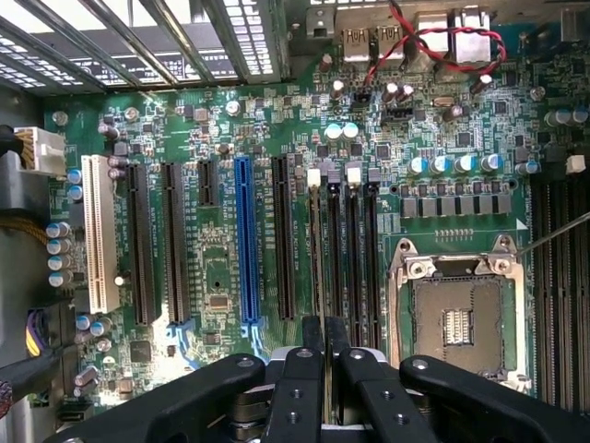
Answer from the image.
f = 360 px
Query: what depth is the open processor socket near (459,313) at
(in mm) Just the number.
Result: 205
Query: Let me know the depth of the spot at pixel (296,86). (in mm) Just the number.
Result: 206
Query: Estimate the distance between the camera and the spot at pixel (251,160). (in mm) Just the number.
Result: 208
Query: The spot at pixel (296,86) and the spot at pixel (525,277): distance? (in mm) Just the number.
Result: 170
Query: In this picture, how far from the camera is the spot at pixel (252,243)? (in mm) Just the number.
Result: 200
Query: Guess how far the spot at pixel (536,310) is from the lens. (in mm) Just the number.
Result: 206
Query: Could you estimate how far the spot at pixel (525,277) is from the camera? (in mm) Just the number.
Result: 205
